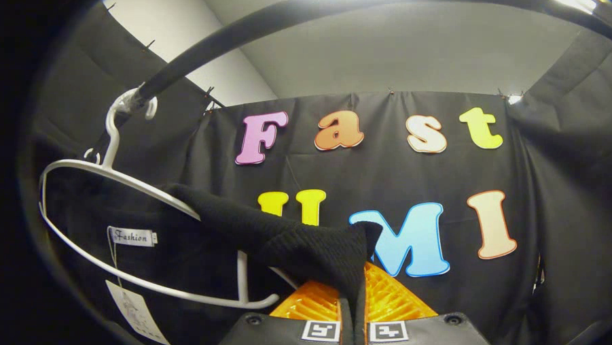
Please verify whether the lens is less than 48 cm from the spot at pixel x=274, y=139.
no
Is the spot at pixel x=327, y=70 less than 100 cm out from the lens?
no
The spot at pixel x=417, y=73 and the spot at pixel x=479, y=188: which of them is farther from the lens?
the spot at pixel x=417, y=73
